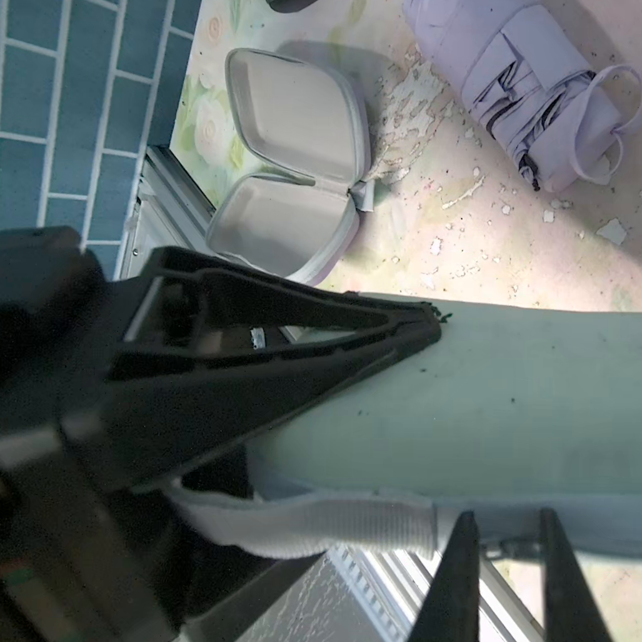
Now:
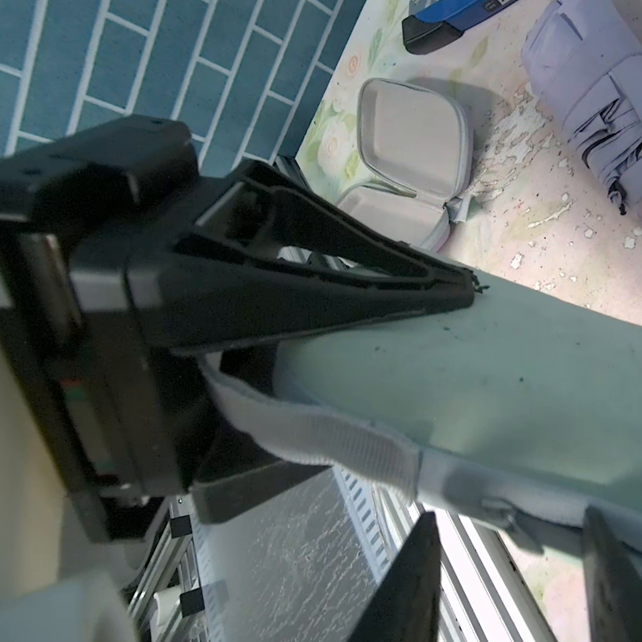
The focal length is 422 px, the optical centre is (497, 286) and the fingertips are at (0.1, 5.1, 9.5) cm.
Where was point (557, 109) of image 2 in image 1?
[452, 76]
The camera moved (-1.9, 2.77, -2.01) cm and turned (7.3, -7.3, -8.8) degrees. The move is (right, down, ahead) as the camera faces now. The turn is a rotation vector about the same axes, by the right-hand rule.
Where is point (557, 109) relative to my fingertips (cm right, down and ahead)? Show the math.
Same point in image 1: (452, 76)
Lens distortion: small
Without the rotation = (452, 76) rotated by (-7.3, 7.3, 8.8) degrees = (534, 139)
Parallax in y = 139 - 109 = 30 px
Pixels from centre = 139 - 286 = -147 px
Depth = (focal length · move down - pixels from centre · move ahead) / parallax = (422 · 2.77 - (-147) · (-2.01)) / 30 = (1168.94 - 295.47) / 30 = 873.47 / 30 = 29.1 cm
Right of the camera ≈ 4.2 cm
Down from the camera ≈ -11.4 cm
Offset = (right, down, depth) - fingertips = (4.2, -11.4, 29.1) - (0.1, 5.1, 9.5) = (4.1, -16.5, 19.6) cm
If I closed now, would that point be between the fingertips? no
